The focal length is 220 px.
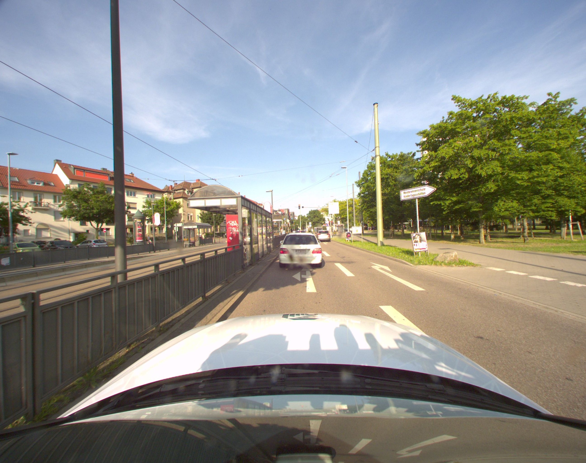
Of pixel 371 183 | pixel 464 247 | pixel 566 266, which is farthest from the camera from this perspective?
pixel 371 183

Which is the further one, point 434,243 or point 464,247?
point 434,243

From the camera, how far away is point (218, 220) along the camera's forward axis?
198 ft

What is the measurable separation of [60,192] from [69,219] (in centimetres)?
502

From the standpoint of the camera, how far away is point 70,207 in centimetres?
3454

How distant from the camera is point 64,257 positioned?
1286 cm

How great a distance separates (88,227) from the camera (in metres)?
43.7

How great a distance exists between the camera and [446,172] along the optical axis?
48.0 feet

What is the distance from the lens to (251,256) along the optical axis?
8.92 meters

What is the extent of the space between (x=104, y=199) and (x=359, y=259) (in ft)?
149

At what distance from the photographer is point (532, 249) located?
35.2 feet

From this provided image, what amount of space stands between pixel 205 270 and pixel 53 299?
198 inches

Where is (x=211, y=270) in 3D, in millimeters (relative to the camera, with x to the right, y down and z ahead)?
(-1936, 889, 4966)

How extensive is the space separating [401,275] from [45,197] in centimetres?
5773

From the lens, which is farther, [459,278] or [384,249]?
[384,249]

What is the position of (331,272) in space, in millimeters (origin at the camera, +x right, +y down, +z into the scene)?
(1248, 1529, 7977)

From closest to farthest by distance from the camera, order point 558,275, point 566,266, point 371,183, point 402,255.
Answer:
point 558,275, point 566,266, point 402,255, point 371,183

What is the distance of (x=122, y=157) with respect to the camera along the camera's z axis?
2678 mm

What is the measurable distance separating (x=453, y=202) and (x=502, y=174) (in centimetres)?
313

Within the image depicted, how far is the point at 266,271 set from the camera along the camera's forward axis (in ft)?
27.5

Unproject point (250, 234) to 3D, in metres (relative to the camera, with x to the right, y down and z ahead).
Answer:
(-1.90, 0.17, 8.96)

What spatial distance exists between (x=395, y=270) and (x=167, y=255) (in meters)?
17.0

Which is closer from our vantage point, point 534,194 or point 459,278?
point 459,278
